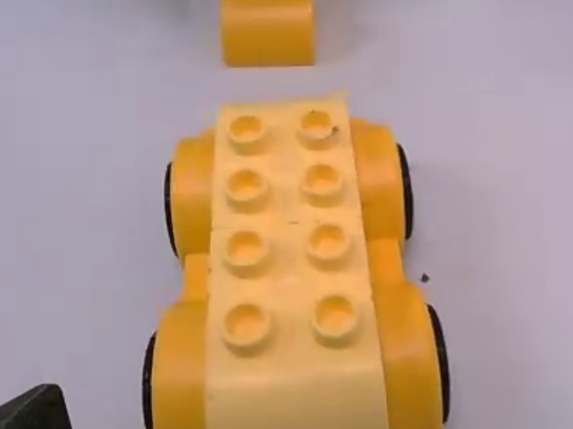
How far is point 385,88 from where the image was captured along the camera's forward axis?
7.94 inches

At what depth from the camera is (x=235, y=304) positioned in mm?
111

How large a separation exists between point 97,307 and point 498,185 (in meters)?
0.119

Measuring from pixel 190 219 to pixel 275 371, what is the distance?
0.050m

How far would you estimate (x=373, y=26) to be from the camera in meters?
0.222

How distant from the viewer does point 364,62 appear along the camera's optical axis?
0.690 ft

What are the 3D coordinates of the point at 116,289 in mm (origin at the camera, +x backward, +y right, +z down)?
(-164, -45, 20)

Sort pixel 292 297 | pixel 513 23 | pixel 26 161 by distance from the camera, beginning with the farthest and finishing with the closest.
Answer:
pixel 513 23, pixel 26 161, pixel 292 297

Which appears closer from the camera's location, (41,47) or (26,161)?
(26,161)

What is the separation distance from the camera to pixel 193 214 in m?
0.145

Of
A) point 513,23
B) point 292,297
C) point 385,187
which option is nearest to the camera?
point 292,297

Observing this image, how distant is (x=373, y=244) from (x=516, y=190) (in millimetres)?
60

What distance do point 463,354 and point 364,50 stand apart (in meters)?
0.119

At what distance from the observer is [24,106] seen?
20.9cm

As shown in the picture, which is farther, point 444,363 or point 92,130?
point 92,130

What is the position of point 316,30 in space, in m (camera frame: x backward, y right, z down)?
(-0.222, 0.012, -0.070)

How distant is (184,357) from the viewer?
0.380 ft

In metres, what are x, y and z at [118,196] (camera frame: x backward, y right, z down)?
(-0.182, -0.050, -0.006)

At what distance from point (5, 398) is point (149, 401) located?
52mm

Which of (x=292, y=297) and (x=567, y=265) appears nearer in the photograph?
(x=292, y=297)

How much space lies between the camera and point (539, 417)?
5.27 inches

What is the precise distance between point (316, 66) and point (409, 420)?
0.446 ft

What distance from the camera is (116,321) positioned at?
15.8cm
